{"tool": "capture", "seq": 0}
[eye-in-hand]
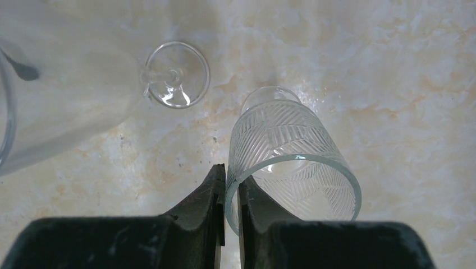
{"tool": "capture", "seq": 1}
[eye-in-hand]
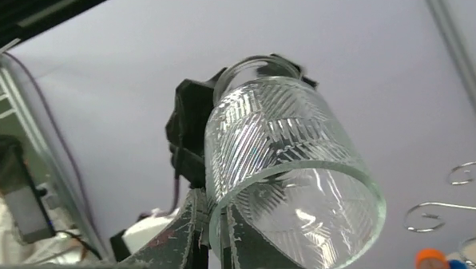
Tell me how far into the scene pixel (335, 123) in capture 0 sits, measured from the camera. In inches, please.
10.2 inches.
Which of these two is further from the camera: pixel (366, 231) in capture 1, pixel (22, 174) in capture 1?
Pixel (22, 174) in capture 1.
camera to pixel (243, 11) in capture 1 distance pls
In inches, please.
33.5 inches.
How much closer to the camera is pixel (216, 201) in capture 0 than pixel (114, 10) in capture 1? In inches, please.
29.4 inches.
